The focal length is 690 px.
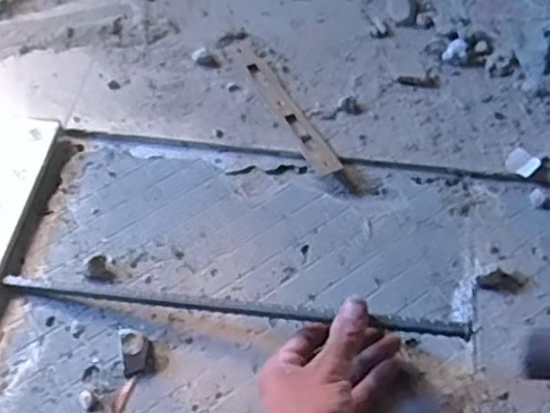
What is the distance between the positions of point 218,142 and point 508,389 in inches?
13.28

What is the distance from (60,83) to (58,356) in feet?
0.98

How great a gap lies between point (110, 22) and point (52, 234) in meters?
0.27

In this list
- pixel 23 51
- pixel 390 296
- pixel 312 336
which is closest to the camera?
pixel 312 336

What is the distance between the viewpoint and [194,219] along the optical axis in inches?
24.59

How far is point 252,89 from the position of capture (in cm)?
69.8

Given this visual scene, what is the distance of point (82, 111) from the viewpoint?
2.254ft

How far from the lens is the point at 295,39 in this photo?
746 mm

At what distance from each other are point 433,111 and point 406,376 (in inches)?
10.67

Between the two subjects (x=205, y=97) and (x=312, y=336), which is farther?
(x=205, y=97)

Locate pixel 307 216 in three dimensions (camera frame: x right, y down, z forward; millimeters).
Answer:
(30, 9, 625)

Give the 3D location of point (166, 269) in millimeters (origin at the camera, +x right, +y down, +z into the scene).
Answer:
(-94, 54, 593)

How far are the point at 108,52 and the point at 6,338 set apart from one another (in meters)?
0.33

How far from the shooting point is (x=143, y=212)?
2.063 ft

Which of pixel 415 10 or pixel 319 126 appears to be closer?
pixel 319 126

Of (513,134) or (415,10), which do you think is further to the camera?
(415,10)

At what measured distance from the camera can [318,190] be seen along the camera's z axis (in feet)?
2.11

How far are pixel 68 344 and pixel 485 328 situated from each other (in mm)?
337

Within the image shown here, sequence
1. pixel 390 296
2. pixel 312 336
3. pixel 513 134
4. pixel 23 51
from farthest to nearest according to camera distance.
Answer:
pixel 23 51
pixel 513 134
pixel 390 296
pixel 312 336

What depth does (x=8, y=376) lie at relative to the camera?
53.9 cm

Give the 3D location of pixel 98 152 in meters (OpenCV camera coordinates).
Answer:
(-0.173, -0.053, 0.669)

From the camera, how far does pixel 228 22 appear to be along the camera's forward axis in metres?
0.76

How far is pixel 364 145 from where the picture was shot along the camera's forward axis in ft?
2.17
